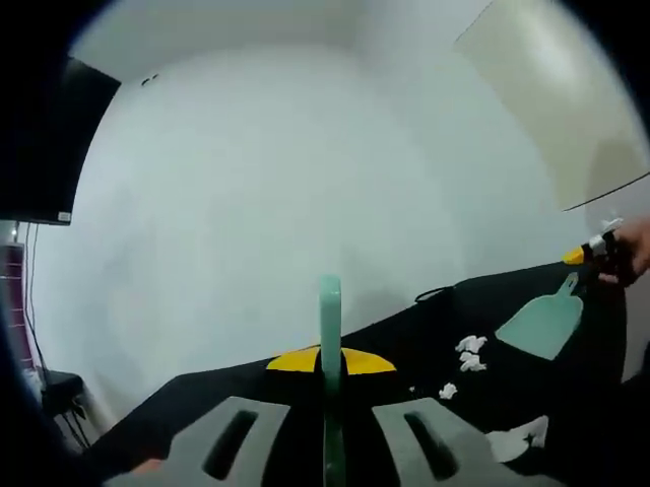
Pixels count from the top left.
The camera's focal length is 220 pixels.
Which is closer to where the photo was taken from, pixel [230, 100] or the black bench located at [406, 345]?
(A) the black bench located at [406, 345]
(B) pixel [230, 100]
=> (A) the black bench located at [406, 345]
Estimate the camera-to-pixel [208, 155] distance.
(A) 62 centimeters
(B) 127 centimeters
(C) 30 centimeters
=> (A) 62 centimeters
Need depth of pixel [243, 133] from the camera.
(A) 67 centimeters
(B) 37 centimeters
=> (A) 67 centimeters
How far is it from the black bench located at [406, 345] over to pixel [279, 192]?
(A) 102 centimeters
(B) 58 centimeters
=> (B) 58 centimeters
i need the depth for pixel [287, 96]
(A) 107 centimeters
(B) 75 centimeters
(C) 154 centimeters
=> (B) 75 centimeters
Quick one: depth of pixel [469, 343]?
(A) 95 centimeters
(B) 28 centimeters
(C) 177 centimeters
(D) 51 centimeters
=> (B) 28 centimeters
